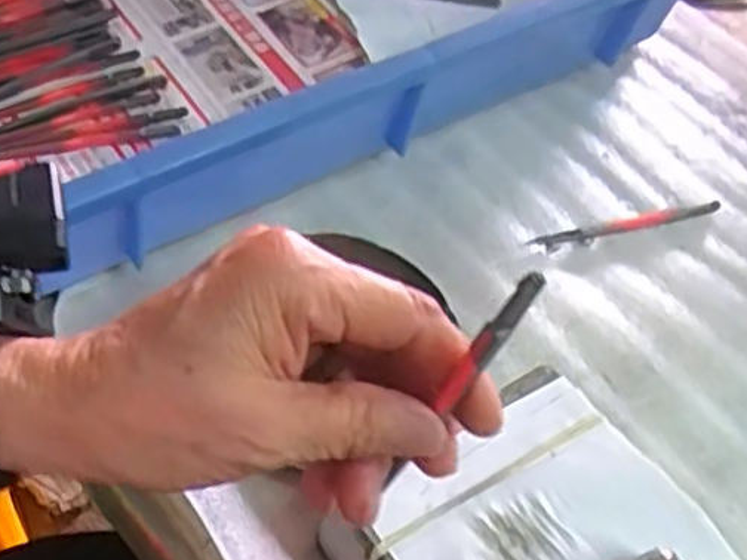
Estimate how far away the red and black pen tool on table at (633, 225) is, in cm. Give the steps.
Opposite edges: (527, 248), (720, 206)
Physical size ~ 9.9 cm
Size in pixels = sqrt((720 - 527)**2 + (248 - 206)**2) = 198 px
Focal length ~ 920 px
Distance = focal length * physical size / size in pixels = 920 * 9.9 / 198 = 46.0 cm
